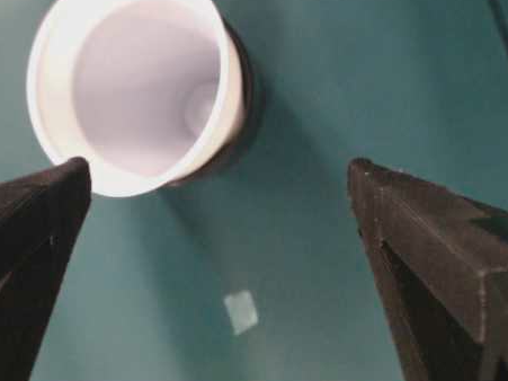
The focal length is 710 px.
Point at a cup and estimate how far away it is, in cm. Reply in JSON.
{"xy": [133, 77], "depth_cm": 29.4}
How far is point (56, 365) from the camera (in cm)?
33.8
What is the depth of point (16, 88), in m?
0.342
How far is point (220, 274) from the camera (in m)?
0.329
